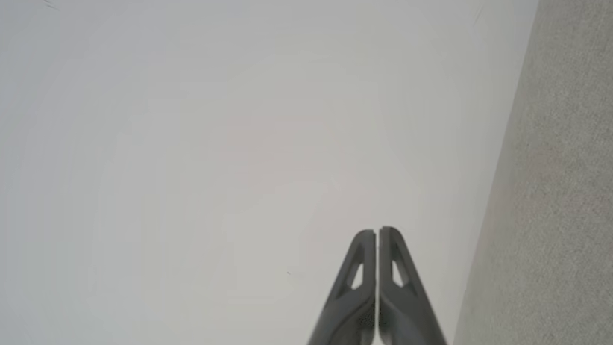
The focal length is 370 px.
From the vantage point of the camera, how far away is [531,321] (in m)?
0.281

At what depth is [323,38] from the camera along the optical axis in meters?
0.477

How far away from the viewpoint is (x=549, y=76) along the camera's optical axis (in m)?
0.276

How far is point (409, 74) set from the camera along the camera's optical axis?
0.478m

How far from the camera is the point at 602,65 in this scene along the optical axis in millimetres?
199

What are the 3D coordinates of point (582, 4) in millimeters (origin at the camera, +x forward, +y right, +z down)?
(228, 192, -119)

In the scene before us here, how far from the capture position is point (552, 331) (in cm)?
24.4

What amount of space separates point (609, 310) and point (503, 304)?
0.587 feet

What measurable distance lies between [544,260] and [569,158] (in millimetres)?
84

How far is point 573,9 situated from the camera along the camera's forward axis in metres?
0.243

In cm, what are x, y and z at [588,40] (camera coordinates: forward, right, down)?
(21.7, 18.7, -8.9)

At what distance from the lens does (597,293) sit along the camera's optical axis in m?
0.193

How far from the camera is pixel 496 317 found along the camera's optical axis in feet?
1.198

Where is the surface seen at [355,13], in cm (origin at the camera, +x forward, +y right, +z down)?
(46.0, 6.2, -20.0)
